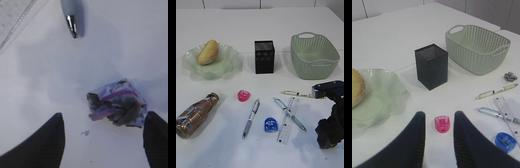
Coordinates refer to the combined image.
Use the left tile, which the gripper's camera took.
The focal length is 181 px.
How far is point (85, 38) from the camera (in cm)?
14.1
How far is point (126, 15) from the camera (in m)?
0.133
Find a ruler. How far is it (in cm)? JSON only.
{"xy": [8, 20], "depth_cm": 14.4}
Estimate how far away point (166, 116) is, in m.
0.147
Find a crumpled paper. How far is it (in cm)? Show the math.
Pixel: (116, 104)
Edge pixels: (115, 125), (119, 80)
Size in the image = √((119 - 115)² + (125 - 80)²) = 45 px
Physical size ≈ 3.3 cm
Distance from the camera = focal length × physical size / size in the image = 181 × 3.3 / 45 = 13.3 cm
